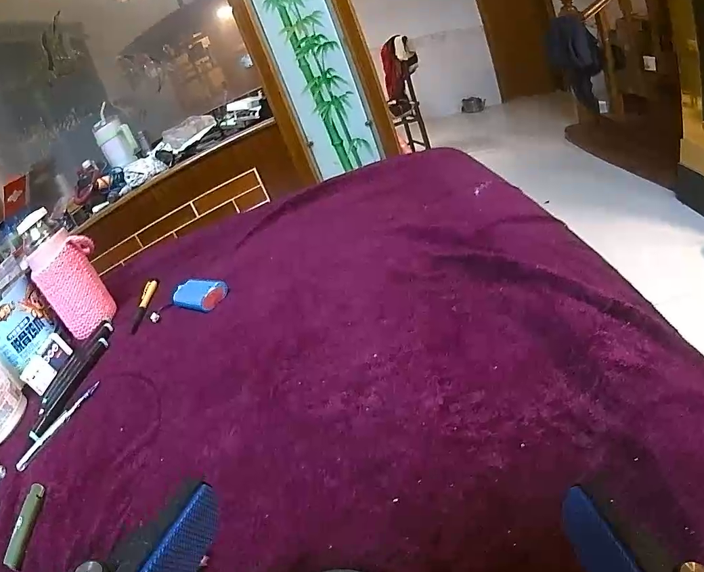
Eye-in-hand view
> Please determine whether the spot at column 570, row 459 is closer to the camera than the spot at column 248, row 361.
Options: No | Yes
Yes
> Would the spot at column 568, row 55 be more than 380 cm from the camera in this shot?
Options: Yes | No
No
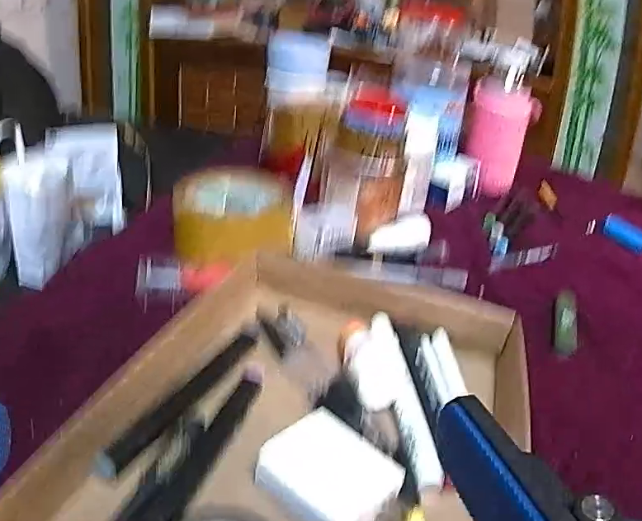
> Please determine whether the spot at column 207, row 342 is closer to the camera than the spot at column 526, row 18.
Options: No | Yes
Yes
> Would the spot at column 44, row 389 be more than 10 cm from the camera in this shot?
Options: Yes | No
Yes
